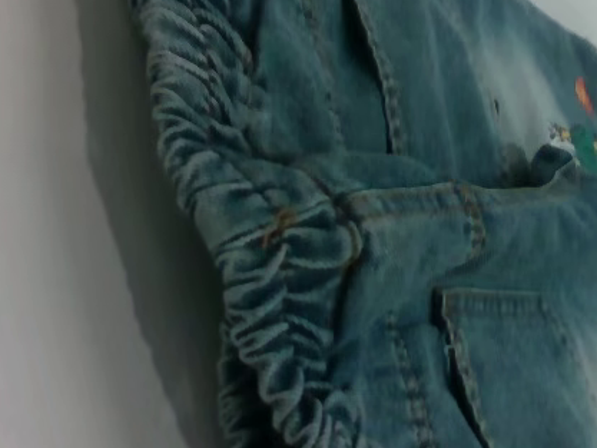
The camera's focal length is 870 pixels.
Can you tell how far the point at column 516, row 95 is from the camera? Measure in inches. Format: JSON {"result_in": 19.0}
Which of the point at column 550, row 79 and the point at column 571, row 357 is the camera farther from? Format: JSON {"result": "point at column 550, row 79"}
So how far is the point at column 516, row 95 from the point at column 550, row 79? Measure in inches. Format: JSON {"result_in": 3.1}
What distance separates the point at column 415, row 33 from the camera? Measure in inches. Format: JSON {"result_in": 14.7}
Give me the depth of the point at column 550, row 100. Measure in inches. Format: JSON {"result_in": 21.1}
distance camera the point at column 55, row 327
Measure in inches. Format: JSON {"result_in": 7.8}
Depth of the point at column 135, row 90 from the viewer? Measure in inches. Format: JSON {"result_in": 9.6}
